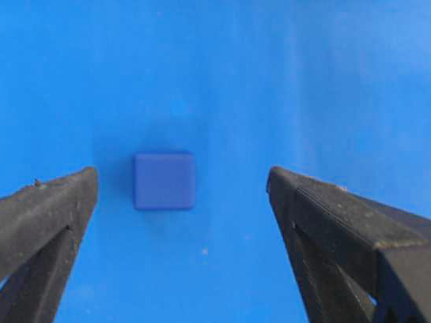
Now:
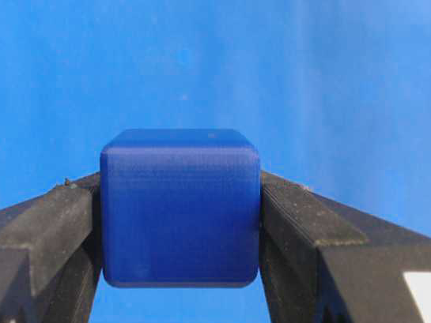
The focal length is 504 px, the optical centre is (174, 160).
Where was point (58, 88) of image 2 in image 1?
[50, 138]
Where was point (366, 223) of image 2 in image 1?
on the gripper
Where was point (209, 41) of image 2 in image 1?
[205, 91]
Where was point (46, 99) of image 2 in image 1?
[38, 150]
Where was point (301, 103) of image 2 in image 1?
[298, 153]
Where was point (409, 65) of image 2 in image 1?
[406, 114]
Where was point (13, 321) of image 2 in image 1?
on the gripper
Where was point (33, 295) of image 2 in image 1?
on the gripper
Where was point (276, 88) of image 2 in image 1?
[272, 138]
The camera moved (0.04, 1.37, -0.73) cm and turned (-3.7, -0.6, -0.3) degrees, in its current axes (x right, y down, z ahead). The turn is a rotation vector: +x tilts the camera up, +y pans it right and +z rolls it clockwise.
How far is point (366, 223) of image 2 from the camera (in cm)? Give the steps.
Match in image 1: it moves with the camera, so can't triangulate
Estimated depth ≈ 10.5 cm
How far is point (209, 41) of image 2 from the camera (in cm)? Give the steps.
Match in image 1: (205, 91)
Lens distortion: small
With the camera's turn undone = (205, 91) rotated by (3.7, 0.6, 0.3) degrees = (211, 58)
Disparity in y = 58 − 41 = 17 px
Pixels from centre = 58 − 160 = -102 px
Depth = (focal length × move down − pixels from centre × move ahead) ÷ disparity = (504 × 1.37 − (-102) × (-0.73)) ÷ 17 = (690.48 − 74.46) ÷ 17 = 616.02 ÷ 17 = 36.2 cm
